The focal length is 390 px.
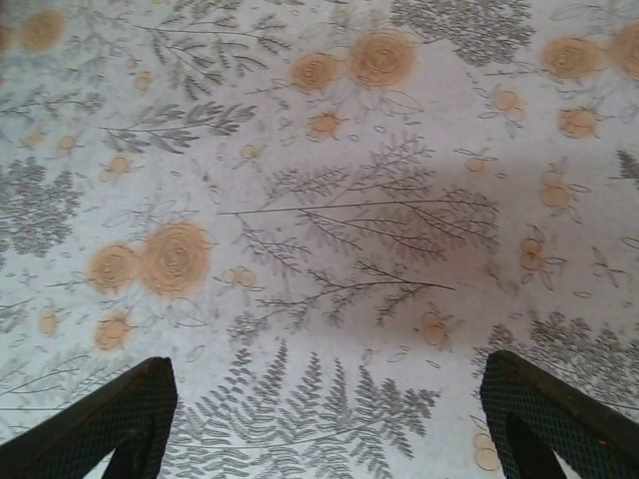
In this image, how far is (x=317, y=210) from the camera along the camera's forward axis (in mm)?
220

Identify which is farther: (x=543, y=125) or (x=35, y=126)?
(x=35, y=126)

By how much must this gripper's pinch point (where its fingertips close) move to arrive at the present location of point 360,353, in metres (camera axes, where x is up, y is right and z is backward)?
(-0.024, 0.018, -0.102)

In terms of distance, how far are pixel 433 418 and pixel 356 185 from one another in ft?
0.415

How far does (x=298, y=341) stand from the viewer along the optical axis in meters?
0.205

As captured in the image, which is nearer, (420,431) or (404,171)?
(420,431)

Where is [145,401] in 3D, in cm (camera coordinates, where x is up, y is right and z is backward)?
(-3.3, -3.6, -8.0)

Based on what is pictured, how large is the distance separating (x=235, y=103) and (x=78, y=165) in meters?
0.114

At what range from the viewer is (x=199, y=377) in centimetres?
21.0

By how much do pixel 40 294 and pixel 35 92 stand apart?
15.0 cm

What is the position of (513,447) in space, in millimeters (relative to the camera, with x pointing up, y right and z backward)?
(-43, 41, -81)

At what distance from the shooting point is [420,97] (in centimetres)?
22.5

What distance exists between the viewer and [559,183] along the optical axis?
7.89 inches

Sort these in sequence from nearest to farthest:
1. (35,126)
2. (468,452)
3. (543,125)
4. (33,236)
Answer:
(468,452) → (543,125) → (33,236) → (35,126)

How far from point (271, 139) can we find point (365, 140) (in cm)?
5.7

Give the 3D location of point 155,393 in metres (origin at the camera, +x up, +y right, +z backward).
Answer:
(-0.033, -0.036, -0.085)

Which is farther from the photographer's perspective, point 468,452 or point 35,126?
point 35,126

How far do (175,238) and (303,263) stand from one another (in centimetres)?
8.0

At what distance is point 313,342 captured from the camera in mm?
204

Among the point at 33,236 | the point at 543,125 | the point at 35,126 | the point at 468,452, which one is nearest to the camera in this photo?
the point at 468,452

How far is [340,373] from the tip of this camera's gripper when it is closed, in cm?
10.8

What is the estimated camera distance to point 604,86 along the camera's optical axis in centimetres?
20.8

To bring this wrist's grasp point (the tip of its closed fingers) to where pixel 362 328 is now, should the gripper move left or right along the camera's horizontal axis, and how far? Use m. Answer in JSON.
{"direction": "right", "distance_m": 0.020}

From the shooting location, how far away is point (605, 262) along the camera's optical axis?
18.8cm

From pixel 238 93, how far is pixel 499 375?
0.225 metres

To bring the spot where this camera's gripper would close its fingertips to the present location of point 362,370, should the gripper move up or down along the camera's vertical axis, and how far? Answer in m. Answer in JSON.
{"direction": "down", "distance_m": 0.032}

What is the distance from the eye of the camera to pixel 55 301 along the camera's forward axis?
235mm
